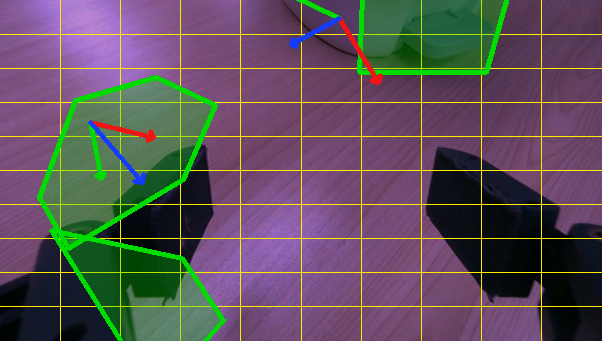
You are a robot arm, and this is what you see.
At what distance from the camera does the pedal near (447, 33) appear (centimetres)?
23.2

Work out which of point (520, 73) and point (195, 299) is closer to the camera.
point (195, 299)

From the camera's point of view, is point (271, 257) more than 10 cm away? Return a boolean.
true

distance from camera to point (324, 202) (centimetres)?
17.6

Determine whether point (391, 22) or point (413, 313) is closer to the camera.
point (413, 313)

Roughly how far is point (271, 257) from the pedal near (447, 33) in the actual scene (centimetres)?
20.8

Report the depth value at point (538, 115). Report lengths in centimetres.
22.9

